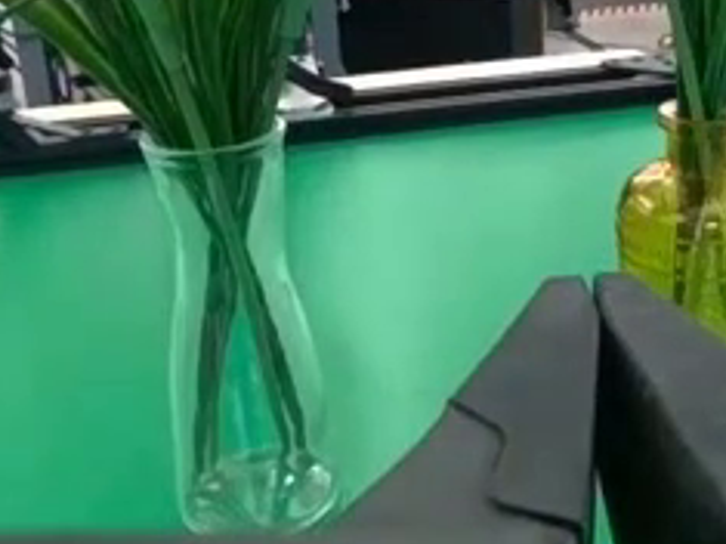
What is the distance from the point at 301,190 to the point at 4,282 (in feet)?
0.654

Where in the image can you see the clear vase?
(245,338)

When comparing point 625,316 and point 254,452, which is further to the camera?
point 254,452

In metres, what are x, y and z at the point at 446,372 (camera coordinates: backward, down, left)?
(-0.460, 0.044, -0.039)

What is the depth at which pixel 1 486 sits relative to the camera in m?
0.429

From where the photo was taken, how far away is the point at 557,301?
0.327ft

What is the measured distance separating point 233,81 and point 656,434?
6.64 inches

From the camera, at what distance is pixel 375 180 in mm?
703

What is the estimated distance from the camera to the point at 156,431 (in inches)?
17.88

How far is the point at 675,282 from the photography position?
1.235 feet

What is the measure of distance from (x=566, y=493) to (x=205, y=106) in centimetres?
17.8

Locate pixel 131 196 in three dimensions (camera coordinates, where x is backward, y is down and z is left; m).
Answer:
(-0.735, -0.056, 0.162)

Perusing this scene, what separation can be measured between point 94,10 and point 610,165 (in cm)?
53.3

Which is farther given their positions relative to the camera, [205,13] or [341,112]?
[341,112]

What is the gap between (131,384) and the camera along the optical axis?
0.492 metres

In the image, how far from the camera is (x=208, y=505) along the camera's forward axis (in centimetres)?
28.3

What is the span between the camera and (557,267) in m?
0.550

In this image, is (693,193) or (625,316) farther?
(693,193)
